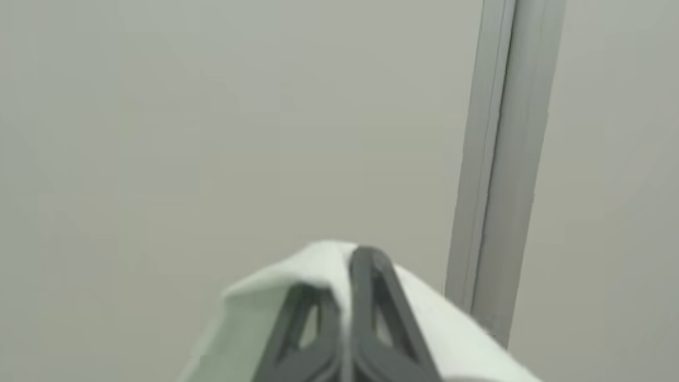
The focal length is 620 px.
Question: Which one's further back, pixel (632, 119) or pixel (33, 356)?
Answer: pixel (632, 119)

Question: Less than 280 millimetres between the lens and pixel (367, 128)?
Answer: no

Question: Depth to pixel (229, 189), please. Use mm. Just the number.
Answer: 469

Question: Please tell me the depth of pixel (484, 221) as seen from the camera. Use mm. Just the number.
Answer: 524

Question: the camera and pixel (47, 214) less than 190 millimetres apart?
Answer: no

